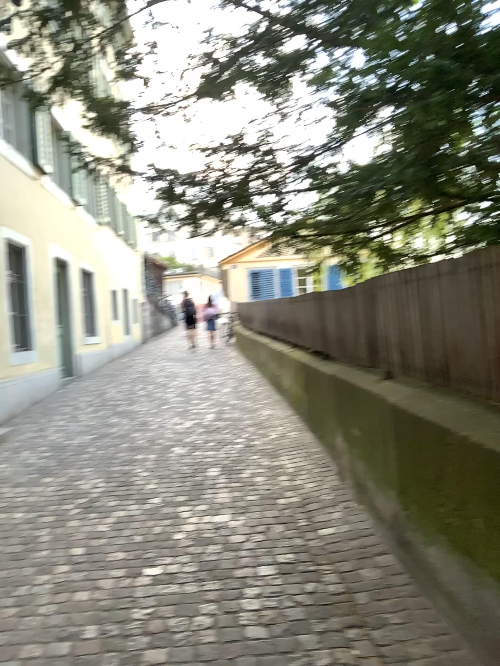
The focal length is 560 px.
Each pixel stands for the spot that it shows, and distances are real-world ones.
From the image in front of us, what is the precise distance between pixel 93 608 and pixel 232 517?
3.81 ft

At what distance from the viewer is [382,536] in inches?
124

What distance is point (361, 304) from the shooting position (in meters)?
3.85

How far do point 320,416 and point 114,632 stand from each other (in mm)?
2902

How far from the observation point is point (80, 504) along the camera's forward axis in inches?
150

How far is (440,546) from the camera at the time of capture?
2.40m

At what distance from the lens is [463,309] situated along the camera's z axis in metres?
2.32

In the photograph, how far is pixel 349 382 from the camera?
3812mm

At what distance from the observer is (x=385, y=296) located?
332cm

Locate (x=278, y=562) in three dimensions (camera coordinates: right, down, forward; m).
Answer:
(0.15, 1.23, 2.96)

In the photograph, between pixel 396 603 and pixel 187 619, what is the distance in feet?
3.09

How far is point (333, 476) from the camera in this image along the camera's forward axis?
4.23m

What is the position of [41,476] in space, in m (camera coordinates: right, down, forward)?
(-1.68, 1.16, 4.46)

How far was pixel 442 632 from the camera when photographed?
2299 millimetres

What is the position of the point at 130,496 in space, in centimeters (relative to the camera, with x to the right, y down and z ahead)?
(-86, 118, 395)

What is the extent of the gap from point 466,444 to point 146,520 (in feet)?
7.18

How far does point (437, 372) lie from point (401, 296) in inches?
21.3

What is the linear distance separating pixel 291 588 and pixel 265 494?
125 cm
